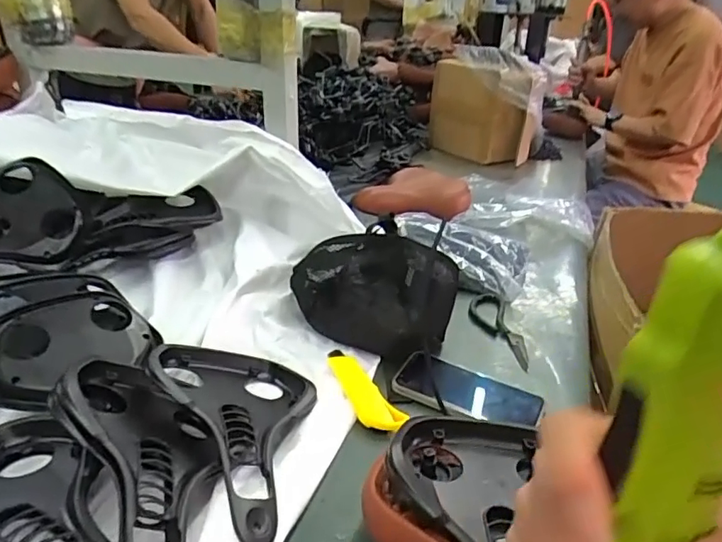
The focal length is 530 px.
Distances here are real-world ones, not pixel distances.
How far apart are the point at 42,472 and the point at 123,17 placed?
1531 millimetres

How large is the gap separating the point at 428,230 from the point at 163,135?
18.78 inches

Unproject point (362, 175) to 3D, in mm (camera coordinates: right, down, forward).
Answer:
(2, -224, 1236)

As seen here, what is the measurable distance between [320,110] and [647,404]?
121.1 centimetres

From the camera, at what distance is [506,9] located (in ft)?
7.549

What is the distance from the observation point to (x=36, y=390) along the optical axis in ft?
1.694

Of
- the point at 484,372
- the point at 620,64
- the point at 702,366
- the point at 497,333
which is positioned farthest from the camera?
the point at 620,64

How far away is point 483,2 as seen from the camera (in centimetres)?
229.4

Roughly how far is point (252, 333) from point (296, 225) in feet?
1.080

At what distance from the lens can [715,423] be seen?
17.6cm

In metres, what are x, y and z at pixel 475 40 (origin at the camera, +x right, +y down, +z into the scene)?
(0.505, -1.017, 2.319)

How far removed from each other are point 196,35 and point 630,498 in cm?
198.9

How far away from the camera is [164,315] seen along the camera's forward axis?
0.670 metres

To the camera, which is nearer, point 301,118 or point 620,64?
point 301,118

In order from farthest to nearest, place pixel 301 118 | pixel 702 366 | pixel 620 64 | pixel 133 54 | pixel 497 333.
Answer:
pixel 620 64, pixel 301 118, pixel 133 54, pixel 497 333, pixel 702 366

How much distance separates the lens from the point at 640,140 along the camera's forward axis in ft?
5.506

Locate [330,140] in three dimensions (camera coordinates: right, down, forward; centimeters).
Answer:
(-8.3, -35.1, 141.4)

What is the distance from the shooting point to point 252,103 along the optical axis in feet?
4.371

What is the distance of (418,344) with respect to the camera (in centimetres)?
65.8

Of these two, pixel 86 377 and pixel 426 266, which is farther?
pixel 426 266

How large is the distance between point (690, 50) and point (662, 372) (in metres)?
1.741

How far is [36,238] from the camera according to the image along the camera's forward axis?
0.740 metres

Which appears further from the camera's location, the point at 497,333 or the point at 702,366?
the point at 497,333
